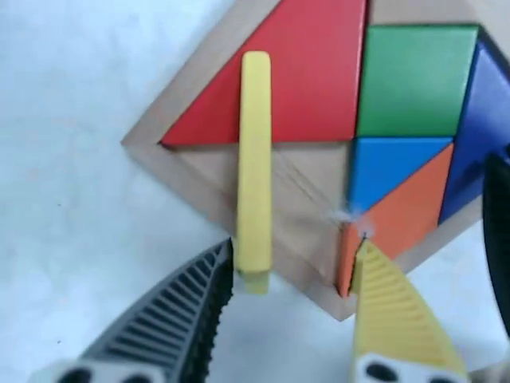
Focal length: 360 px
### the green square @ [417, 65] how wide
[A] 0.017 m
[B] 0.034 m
[B]

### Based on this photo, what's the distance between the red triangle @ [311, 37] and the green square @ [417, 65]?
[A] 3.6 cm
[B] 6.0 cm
[A]

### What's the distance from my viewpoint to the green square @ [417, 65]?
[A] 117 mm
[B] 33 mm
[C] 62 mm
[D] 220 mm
[A]

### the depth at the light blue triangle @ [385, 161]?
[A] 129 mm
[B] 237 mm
[A]

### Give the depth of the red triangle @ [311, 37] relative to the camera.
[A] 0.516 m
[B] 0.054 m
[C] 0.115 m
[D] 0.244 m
[C]

